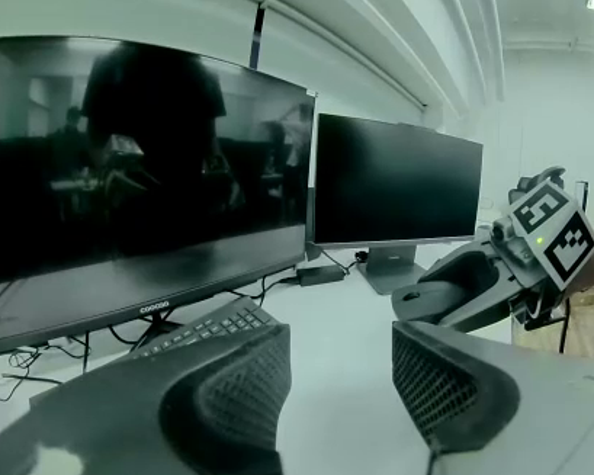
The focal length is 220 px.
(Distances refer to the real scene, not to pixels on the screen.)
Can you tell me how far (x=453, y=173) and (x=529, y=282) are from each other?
50.7 cm

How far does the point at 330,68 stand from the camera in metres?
0.901

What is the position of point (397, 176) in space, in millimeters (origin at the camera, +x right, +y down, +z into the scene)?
(252, -155, 503)

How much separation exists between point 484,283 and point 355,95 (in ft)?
4.002

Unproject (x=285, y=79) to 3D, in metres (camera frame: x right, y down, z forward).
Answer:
(-0.073, -0.651, 0.787)

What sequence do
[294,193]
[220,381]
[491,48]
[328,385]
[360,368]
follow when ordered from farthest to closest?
1. [491,48]
2. [294,193]
3. [360,368]
4. [328,385]
5. [220,381]

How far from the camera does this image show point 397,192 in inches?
20.26

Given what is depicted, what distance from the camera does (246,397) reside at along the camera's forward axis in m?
0.075

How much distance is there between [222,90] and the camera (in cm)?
28.6

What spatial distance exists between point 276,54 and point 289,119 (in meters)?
0.627

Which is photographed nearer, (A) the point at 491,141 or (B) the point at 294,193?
(B) the point at 294,193

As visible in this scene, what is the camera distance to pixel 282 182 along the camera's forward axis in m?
0.409

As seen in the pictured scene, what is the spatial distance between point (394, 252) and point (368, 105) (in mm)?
1016

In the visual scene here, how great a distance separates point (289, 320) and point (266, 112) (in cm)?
40.6

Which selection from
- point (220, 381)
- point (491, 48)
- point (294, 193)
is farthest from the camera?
point (491, 48)

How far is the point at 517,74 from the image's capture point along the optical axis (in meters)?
1.390

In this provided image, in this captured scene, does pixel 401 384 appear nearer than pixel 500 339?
Yes

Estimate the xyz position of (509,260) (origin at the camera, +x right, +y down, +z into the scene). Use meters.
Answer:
(0.216, 0.030, 0.163)

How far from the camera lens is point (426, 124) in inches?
66.19

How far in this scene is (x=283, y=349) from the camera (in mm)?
102

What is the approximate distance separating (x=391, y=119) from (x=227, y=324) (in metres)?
1.607

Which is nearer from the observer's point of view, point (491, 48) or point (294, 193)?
point (294, 193)

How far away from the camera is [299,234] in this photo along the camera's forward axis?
1.570 ft
